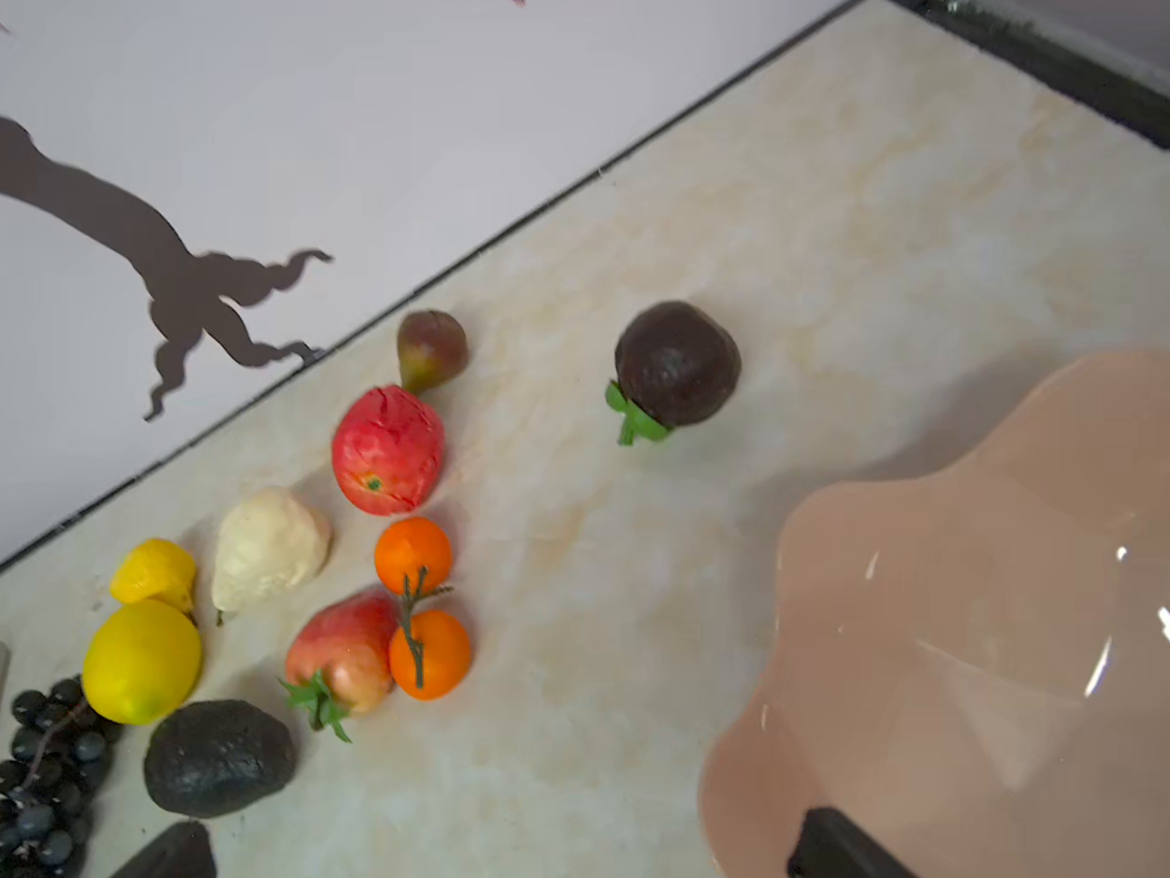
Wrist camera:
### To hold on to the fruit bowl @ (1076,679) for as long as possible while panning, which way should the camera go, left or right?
Right

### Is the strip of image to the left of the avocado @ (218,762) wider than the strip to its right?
No

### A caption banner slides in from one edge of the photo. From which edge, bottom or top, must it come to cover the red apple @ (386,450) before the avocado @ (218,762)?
Top

